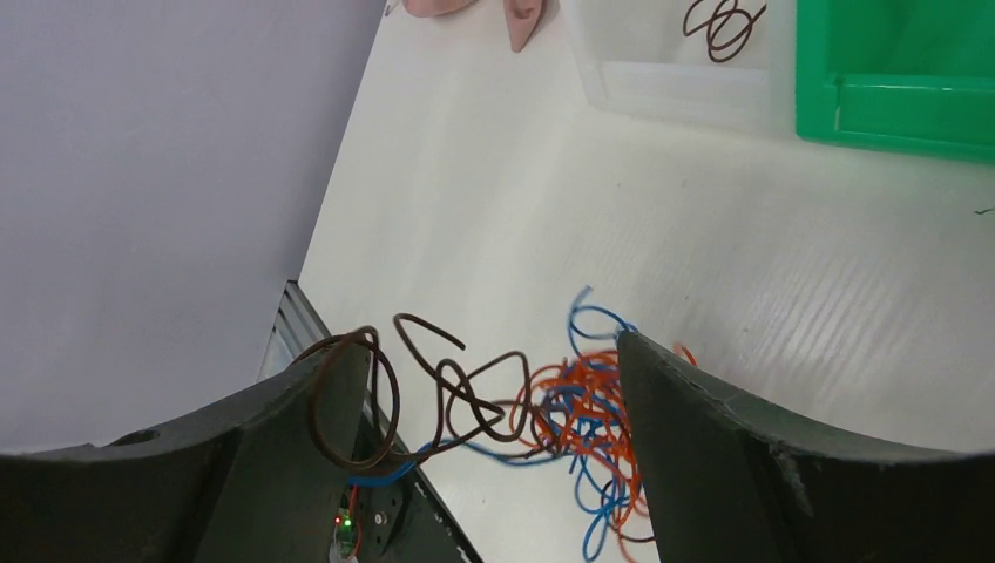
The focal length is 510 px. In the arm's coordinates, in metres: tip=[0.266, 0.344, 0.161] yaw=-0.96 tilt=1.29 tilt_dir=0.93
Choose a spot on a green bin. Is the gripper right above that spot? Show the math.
Green bin: pixel (897, 55)
Spot straight below the gripper: (720, 369)
Error right in the picture ≈ 0.092 m
Error up in the picture ≈ 0.120 m
Picture right, in the arm's axes = (cos(yaw), sin(yaw)) = (cos(-0.96), sin(-0.96)) = (0.574, -0.819)
Picture up, in the arm's axes = (-sin(yaw), cos(yaw)) = (0.819, 0.574)
Move = error right × picture right + error up × picture up = 0.092 × (0.574, -0.819) + 0.120 × (0.819, 0.574) = (0.151, -0.006) m
Goal = tip + move = (0.266, 0.344) + (0.151, -0.006) = (0.417, 0.338) m
Length of the move = √(0.151² + (-0.006)²) = 0.151 m
Lined up (within 0.02 m)? 0.151 ≥ 0.02, so no
